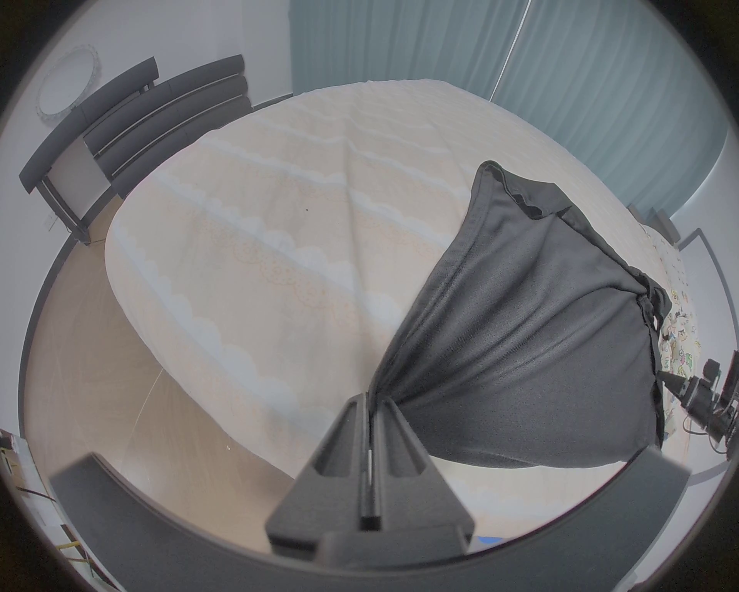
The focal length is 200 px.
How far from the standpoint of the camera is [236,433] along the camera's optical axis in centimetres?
8.8

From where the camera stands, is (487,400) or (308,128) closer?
(487,400)

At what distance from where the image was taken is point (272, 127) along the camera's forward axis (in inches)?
8.10

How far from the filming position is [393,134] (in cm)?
22.5

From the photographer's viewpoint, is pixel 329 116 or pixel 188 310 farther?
pixel 329 116

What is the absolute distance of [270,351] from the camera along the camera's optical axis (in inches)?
3.91

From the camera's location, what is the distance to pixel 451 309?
4.44 inches

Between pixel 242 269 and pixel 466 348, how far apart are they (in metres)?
0.14

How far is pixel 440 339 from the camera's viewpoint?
0.11m

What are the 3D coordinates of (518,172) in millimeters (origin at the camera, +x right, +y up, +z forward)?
(240, 198, 242)

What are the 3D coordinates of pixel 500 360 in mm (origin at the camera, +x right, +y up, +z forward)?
(81, -40, 106)

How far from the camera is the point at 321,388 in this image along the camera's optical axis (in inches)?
3.75

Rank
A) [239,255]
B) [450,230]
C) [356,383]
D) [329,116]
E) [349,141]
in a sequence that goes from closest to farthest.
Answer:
1. [356,383]
2. [239,255]
3. [450,230]
4. [349,141]
5. [329,116]

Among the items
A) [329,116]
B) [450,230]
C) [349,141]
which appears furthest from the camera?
[329,116]

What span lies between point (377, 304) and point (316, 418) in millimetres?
71

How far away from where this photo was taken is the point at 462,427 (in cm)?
9.5

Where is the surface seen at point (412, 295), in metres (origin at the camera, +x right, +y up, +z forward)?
(0.027, 0.000, 0.123)

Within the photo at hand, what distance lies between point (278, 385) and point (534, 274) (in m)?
0.19

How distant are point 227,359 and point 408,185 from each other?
0.653 ft

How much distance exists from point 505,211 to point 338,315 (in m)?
0.18

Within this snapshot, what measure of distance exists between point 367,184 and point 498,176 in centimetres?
15.6

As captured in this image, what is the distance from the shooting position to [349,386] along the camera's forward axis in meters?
0.10
